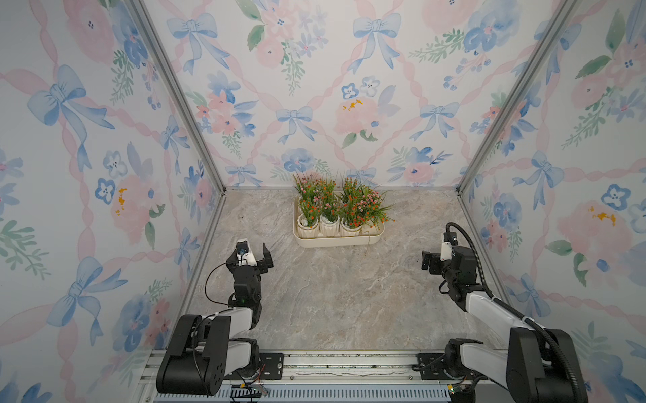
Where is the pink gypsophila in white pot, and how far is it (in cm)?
(307, 187), 100.1 cm
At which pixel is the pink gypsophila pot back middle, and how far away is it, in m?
(330, 219), 1.031 m
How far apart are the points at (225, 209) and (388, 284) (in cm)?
78.2
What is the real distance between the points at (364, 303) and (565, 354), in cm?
53.6
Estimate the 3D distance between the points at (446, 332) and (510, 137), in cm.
75.6
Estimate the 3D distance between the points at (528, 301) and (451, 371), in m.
0.411
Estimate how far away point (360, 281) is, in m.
0.934
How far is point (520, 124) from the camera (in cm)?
90.1
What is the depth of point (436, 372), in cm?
74.3
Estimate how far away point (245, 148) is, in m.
1.095
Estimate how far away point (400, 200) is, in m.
1.194
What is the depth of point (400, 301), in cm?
89.0
